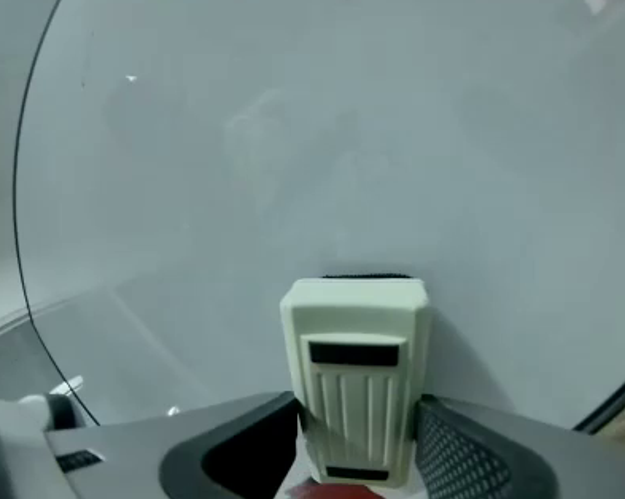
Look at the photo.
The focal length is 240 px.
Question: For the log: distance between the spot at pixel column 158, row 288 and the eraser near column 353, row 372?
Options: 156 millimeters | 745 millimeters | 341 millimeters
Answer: 156 millimeters

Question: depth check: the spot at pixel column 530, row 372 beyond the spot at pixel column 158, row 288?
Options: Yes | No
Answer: No

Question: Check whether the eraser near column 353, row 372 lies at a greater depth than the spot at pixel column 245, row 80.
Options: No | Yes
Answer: No

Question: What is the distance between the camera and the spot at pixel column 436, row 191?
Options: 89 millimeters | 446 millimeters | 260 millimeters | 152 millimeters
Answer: 89 millimeters

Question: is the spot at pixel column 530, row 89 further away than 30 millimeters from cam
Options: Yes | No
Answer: Yes

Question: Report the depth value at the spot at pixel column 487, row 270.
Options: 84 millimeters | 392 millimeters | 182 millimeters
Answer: 84 millimeters

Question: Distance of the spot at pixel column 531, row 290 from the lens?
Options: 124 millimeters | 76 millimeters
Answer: 76 millimeters

